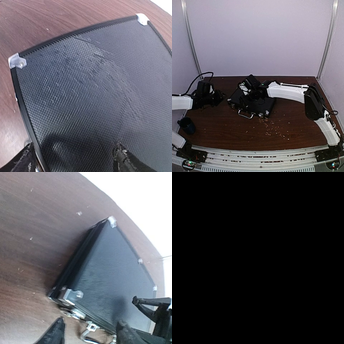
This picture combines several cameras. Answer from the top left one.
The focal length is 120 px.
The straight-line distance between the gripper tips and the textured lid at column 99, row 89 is 2.4 in.
